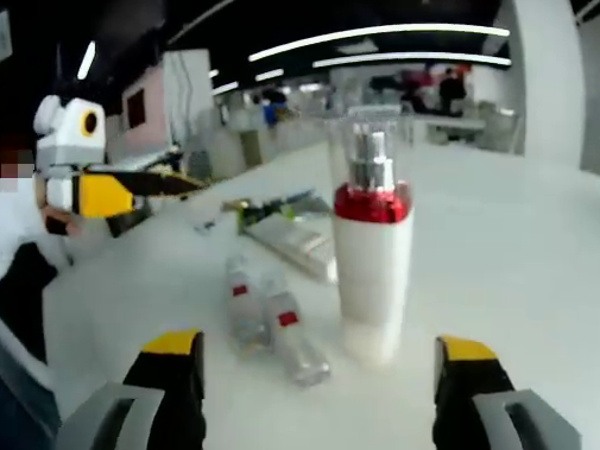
Prompt: What is the depth value of the pump bottle at (372, 268)? Report lengths in millimeters. A rough figure will do. Digits only.
Response: 124

Prompt: Depth reading at the surface at (163, 297)? Report lengths in millimeters. A rough figure will do. Digits only.
Response: 262

Prompt: The surface at (459, 253) is how far from the camera? Report lengths in millimeters. A rough figure will do. Digits only.
Response: 260

Prompt: is the surface at (132, 252) closer than 200mm to the camera
Write 1 for yes and 0 for no.
Response: 0

